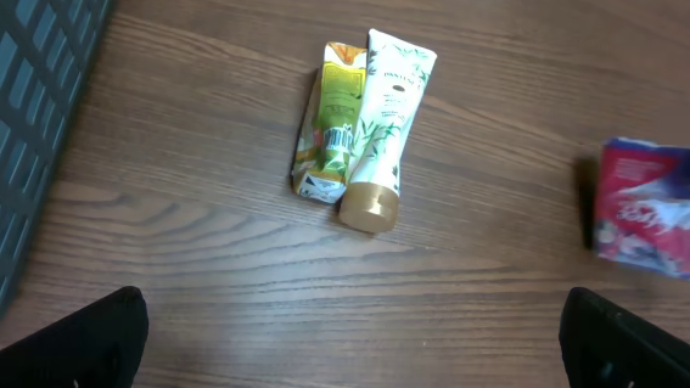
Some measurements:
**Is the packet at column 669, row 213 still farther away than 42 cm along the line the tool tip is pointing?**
No

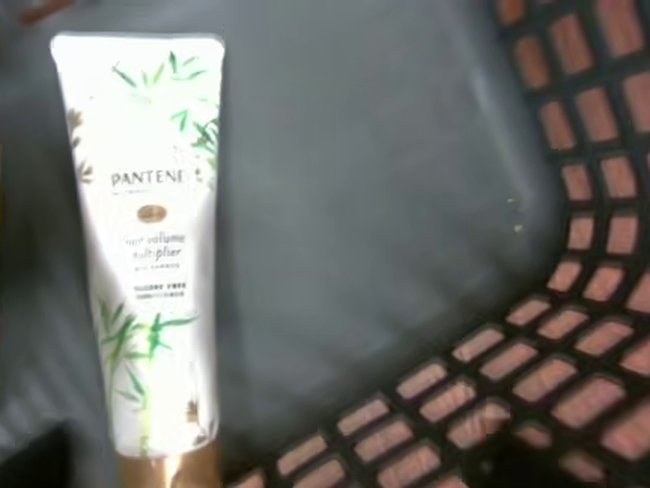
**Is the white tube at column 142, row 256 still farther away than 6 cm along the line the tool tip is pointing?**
Yes

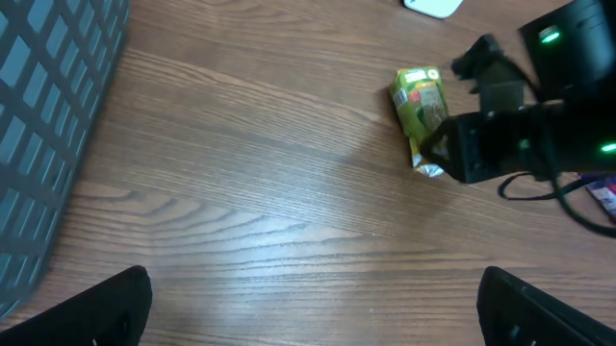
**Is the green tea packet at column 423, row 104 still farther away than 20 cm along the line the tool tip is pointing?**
Yes

